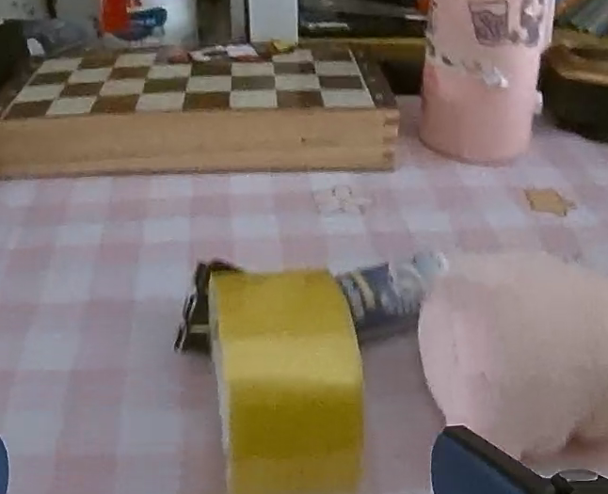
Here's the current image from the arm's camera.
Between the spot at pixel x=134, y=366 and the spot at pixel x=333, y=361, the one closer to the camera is the spot at pixel x=333, y=361.
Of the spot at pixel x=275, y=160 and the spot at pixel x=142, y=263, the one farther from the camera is the spot at pixel x=275, y=160.
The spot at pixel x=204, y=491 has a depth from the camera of 26.0cm.
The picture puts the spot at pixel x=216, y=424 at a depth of 29.0cm.
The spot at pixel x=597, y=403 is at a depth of 25.8cm.
